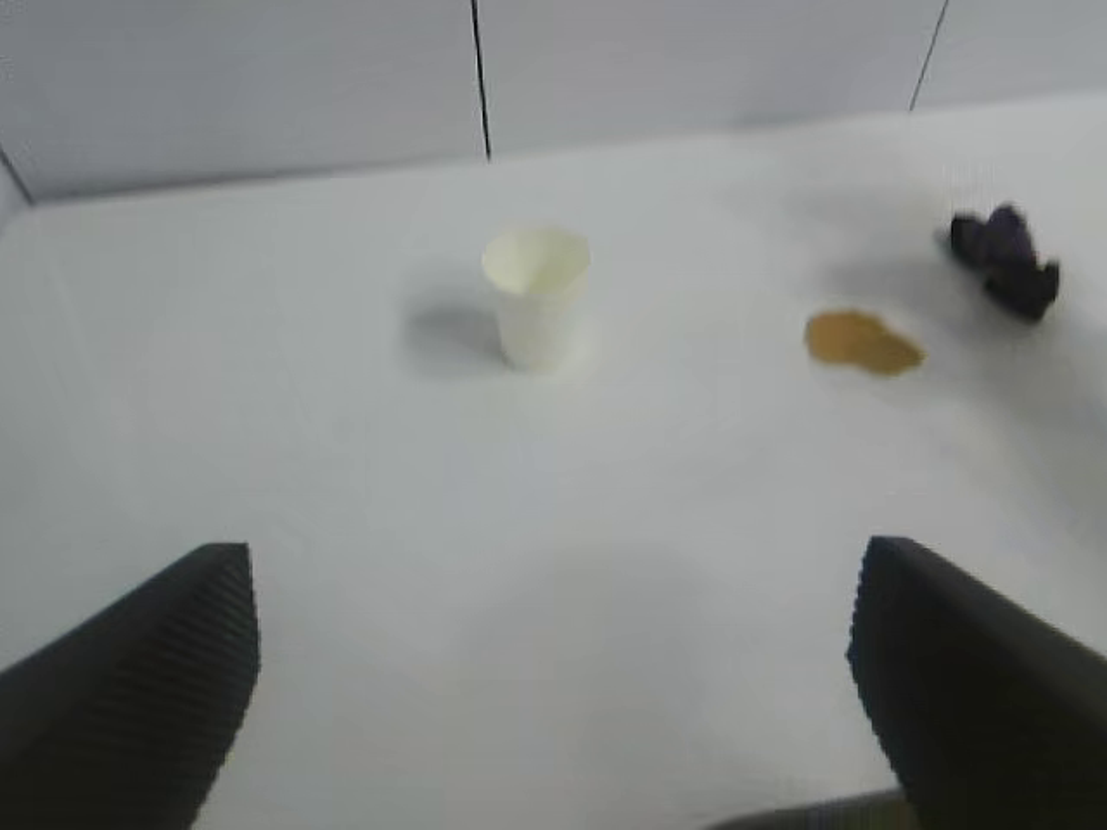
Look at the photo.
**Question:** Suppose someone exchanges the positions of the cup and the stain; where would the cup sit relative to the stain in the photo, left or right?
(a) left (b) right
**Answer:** (b)

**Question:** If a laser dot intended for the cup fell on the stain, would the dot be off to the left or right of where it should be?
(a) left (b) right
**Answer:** (b)

